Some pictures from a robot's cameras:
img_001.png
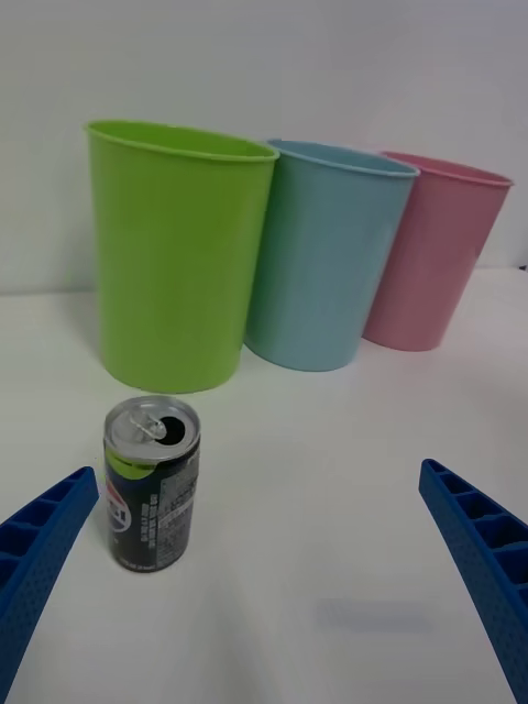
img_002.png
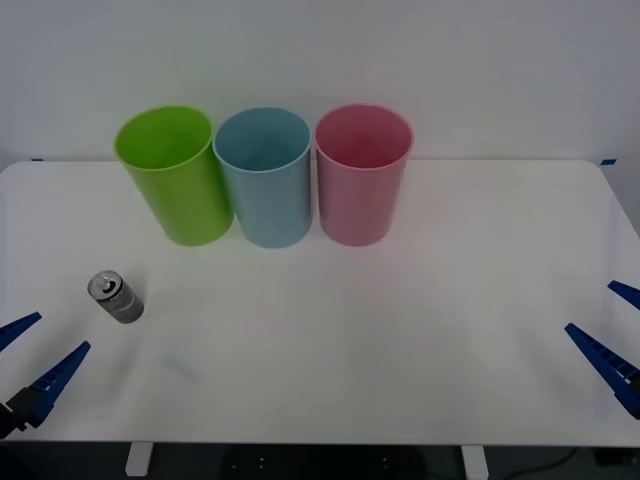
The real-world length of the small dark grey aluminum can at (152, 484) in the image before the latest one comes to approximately eleven centimetres.
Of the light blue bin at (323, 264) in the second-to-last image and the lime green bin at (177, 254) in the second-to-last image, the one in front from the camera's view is the lime green bin.
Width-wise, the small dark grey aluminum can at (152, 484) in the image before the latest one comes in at five centimetres.
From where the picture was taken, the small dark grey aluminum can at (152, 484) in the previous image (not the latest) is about twenty-three centimetres away.
